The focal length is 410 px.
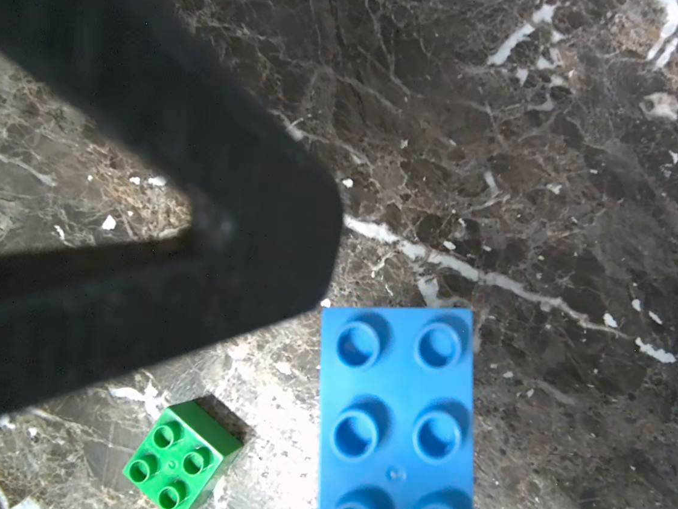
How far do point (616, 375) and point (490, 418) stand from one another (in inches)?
2.25

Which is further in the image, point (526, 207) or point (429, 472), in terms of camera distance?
point (526, 207)

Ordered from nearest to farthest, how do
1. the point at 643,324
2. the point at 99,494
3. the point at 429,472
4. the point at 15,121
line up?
the point at 429,472
the point at 643,324
the point at 99,494
the point at 15,121

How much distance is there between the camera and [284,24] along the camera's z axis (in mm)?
218

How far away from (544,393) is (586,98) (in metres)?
0.127

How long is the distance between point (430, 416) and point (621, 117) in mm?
177

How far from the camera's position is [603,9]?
0.189 metres

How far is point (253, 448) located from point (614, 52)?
236 mm

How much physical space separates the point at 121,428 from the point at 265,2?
20.3cm

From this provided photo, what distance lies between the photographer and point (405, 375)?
0.076m

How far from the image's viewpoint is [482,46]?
0.197 m

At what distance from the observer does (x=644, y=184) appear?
171 mm

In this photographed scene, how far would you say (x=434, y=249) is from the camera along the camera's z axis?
7.22 inches

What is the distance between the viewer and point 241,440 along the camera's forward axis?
0.184 m

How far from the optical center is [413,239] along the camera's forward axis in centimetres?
18.6

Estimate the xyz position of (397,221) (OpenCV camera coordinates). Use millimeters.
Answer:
(28, -13, 189)

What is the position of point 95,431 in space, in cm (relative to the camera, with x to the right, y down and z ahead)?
(-11.2, 7.8, 19.8)

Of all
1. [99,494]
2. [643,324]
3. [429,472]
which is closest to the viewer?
[429,472]

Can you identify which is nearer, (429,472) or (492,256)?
(429,472)

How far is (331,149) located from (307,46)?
50 millimetres

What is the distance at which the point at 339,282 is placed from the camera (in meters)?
0.189

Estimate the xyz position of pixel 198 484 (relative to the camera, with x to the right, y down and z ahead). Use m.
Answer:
(-0.056, 0.088, 0.166)

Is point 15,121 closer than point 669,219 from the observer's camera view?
No
